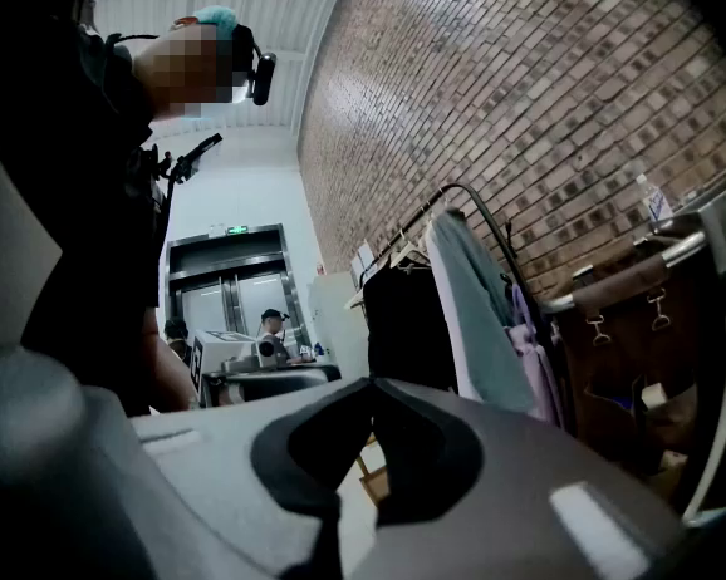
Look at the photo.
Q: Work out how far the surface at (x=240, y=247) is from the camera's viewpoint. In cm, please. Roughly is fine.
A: It's about 284 cm away.
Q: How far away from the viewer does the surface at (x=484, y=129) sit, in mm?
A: Close to 563 mm.
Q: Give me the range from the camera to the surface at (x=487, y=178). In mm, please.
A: Depth: 632 mm.
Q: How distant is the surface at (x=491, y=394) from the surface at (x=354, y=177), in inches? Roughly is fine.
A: About 73 in, straight-line.
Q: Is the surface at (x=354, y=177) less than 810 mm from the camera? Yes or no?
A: no
